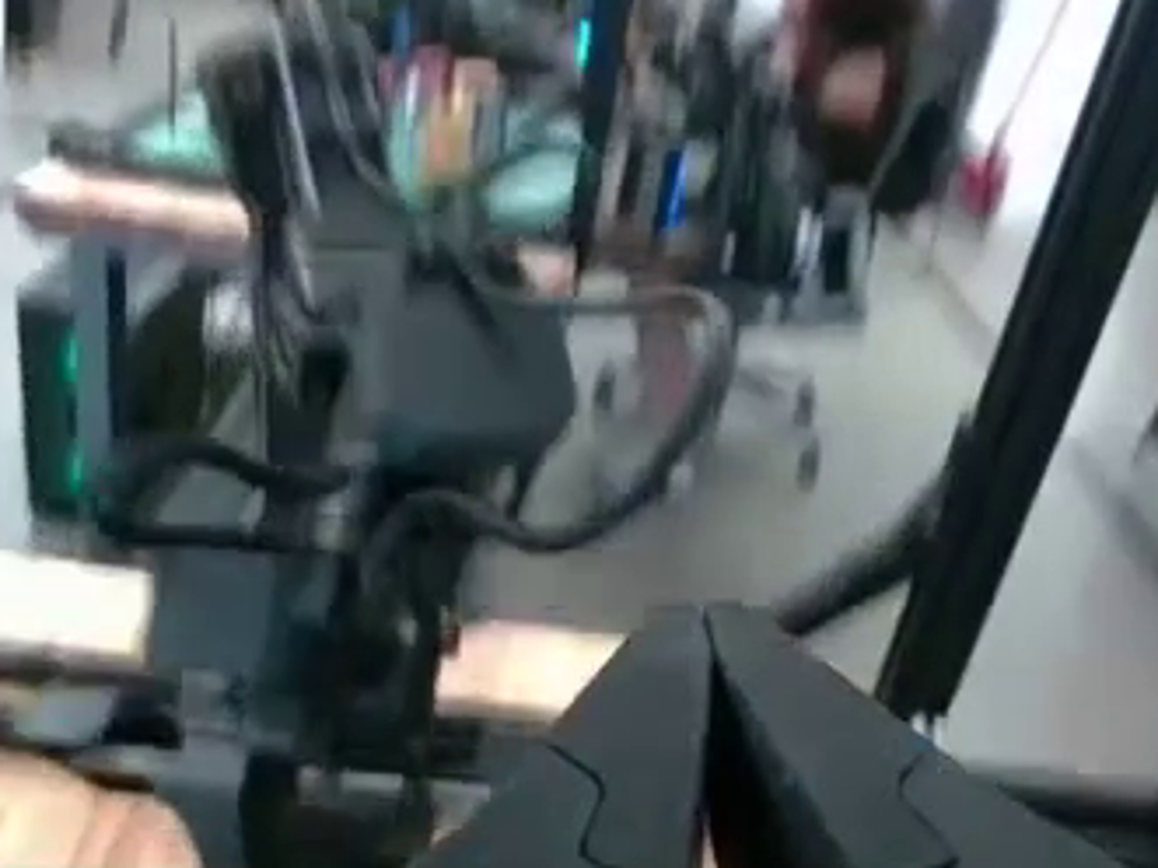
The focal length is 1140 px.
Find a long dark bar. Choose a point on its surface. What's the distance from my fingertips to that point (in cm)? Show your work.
Where the fingertips would meet: at (714, 659), depth ≈ 11.0 cm
Long dark bar: at (1156, 89), depth ≈ 48.2 cm
Ahead = object depth − fingertip depth = 48.2 − 11.0 = 37.2 cm
Right of the fingertips ≈ 22.4 cm
Down from the fingertips ≈ -17.8 cm
Straight-line distance = √(ahead² + right² + down²) = √(37.2² + 22.4² + (-17.8)²) = 46.9 cm
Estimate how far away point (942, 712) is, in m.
0.633
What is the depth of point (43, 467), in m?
2.208
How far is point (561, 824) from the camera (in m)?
0.064
